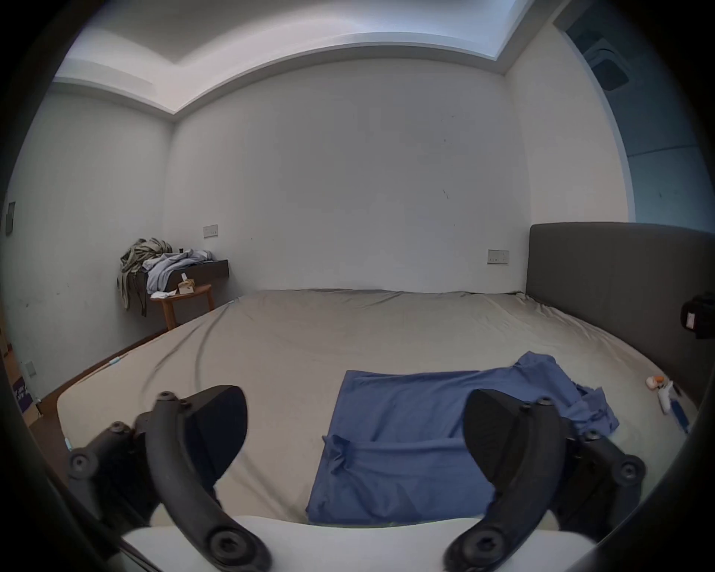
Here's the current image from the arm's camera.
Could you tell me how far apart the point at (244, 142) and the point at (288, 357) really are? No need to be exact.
65 inches.

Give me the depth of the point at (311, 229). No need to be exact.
53 inches.

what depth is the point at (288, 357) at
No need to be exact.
24 inches.

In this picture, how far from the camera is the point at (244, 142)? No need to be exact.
49 inches.

